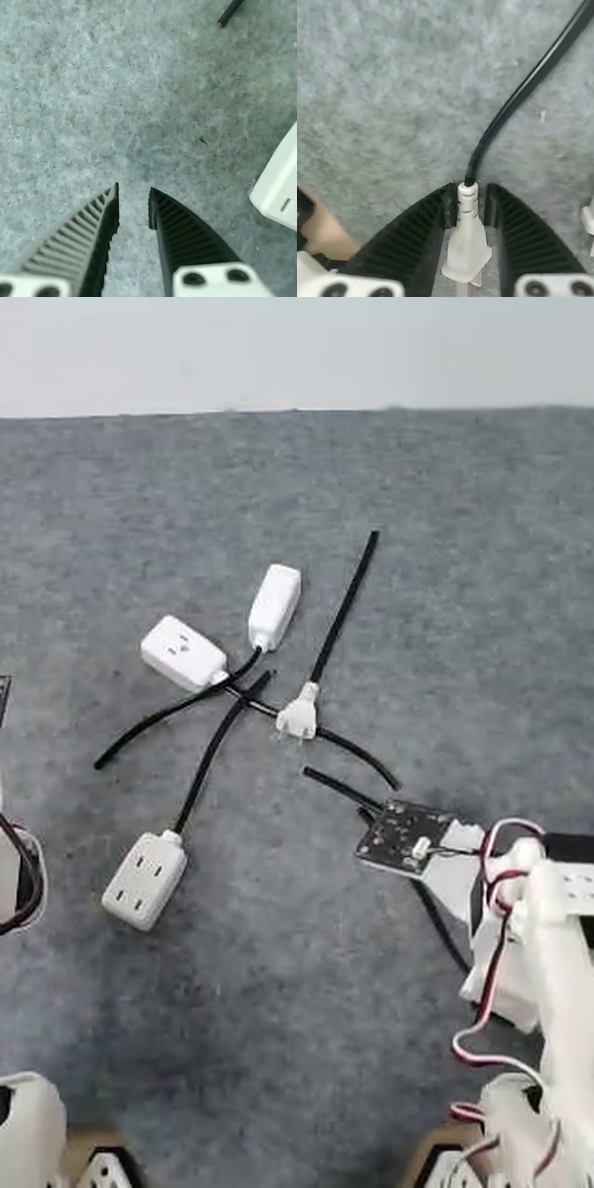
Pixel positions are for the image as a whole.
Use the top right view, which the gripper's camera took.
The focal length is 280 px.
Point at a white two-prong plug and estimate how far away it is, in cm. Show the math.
Location: (466, 237)
Edges: (450, 236), (487, 244)
Size in the image = sqrt((487 - 450)^2 + (244 - 236)^2) = 38 px
True size ≈ 1.8 cm
Distance = focal length * true size / size in the image = 280 * 1.8 / 38 = 13.3 cm
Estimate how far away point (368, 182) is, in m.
0.14
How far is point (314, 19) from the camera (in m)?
0.10
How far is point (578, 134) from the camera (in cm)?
11.1
